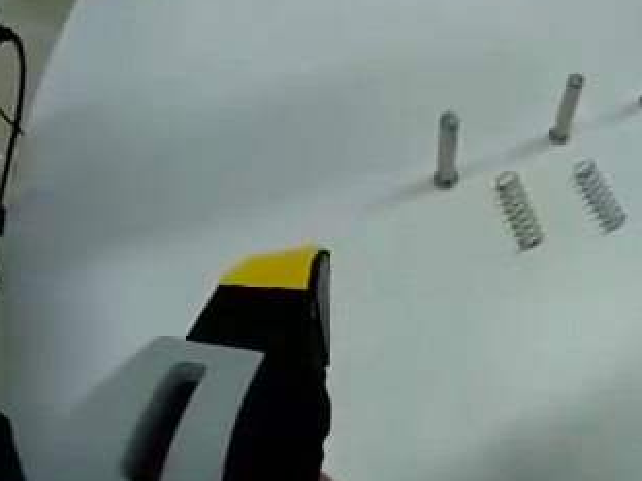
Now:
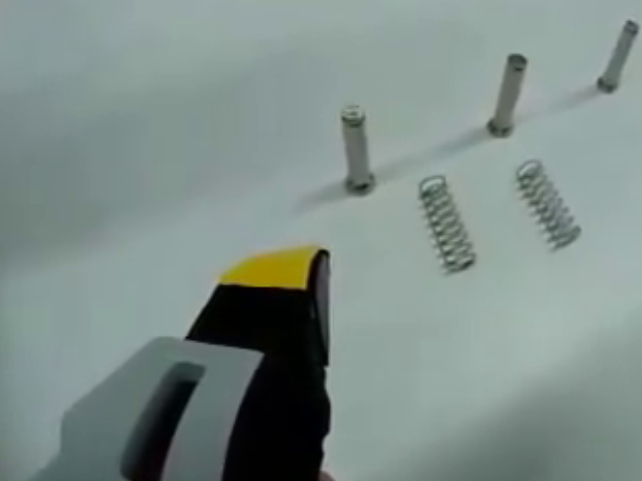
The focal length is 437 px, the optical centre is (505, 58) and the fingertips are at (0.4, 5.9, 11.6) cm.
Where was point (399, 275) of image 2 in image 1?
[475, 257]
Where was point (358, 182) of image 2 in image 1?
[444, 178]
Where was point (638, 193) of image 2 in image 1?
out of view
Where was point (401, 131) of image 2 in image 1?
[478, 136]
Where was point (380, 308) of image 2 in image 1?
[456, 288]
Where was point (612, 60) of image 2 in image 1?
out of view
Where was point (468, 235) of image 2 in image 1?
[537, 219]
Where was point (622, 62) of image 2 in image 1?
out of view
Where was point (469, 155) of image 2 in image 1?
[534, 158]
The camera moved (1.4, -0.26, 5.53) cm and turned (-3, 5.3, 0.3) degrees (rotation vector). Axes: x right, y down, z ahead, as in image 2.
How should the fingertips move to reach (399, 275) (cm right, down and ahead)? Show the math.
Same point in image 1: (475, 257)
Lens distortion: too large to triangulate
Depth by eye ≈ 19.1 cm
Right of the camera ≈ -5.2 cm
Down from the camera ≈ 10.6 cm
From the fingertips = (right, down, depth) − fingertips = (-5.2, 10.6, 19.1) − (0.4, 5.9, 11.6) = (-5.6, 4.7, 7.5) cm
Between the fingers? no
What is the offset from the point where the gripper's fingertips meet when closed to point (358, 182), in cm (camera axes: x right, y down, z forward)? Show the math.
Same point in image 1: (444, 178)
Lens distortion: too large to triangulate
Depth by eye ≈ 21.9 cm
Right of the camera ≈ -7.9 cm
Down from the camera ≈ 6.6 cm
From the fingertips = (right, down, depth) − fingertips = (-7.9, 6.6, 21.9) − (0.4, 5.9, 11.6) = (-8.3, 0.7, 10.3) cm
Between the fingers? no
